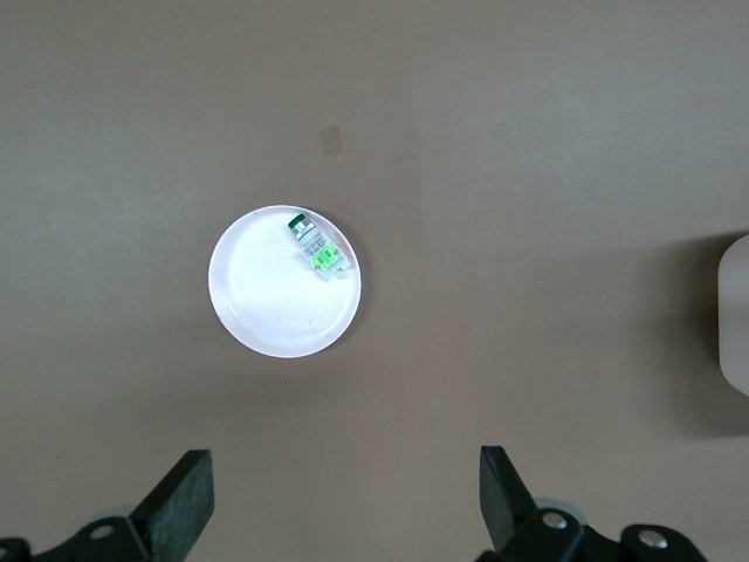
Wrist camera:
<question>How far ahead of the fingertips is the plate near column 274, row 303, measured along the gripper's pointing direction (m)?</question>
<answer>about 0.401 m</answer>
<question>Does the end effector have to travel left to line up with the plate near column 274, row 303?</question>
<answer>yes</answer>
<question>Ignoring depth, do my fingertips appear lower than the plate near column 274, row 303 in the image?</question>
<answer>yes</answer>
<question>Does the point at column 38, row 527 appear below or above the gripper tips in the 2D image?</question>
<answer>below</answer>
